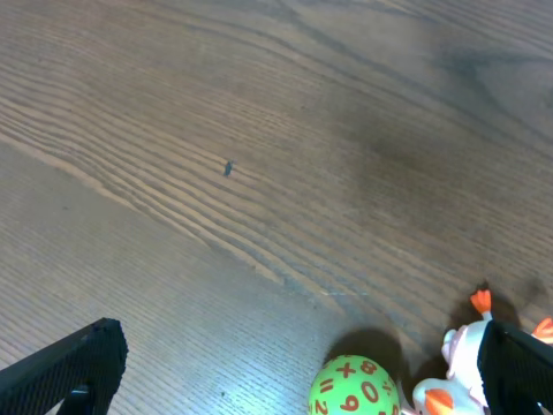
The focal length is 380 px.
What depth does the camera see pixel (101, 35) at? Answer in centimeters.
41.4
pixel (545, 271) or pixel (100, 386) nearer to camera
pixel (100, 386)
Compute the depth of pixel (373, 255) in camera coordinates. Answer in centimeters.
31.7
